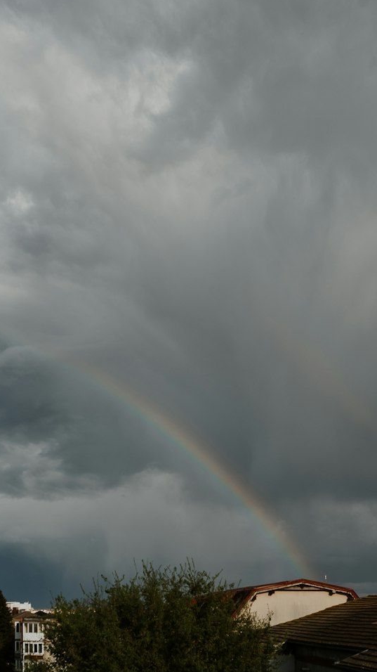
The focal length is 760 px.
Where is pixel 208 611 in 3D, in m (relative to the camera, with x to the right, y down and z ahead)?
(0.87, 13.16, 36.69)

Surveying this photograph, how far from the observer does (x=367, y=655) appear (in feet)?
88.0

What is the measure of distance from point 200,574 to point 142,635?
5354 mm

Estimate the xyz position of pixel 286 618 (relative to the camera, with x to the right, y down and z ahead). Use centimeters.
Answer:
(627, 1876, 5145)

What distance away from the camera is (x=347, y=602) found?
1915 inches

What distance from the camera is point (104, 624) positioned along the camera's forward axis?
115 ft

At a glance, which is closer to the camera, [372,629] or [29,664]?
[372,629]

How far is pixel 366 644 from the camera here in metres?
28.7

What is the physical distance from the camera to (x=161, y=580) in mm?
38197

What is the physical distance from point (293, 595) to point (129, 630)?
1887cm

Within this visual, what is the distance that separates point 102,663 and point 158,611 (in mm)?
3911

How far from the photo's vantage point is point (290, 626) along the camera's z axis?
138ft

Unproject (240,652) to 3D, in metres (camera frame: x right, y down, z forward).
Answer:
(2.21, 14.15, 34.62)

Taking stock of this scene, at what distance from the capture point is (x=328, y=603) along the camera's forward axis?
5167 cm

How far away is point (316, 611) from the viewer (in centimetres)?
4967

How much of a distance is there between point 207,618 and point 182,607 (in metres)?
1.33

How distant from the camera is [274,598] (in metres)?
51.5

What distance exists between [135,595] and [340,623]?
9588 millimetres

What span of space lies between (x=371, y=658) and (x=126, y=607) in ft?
47.0
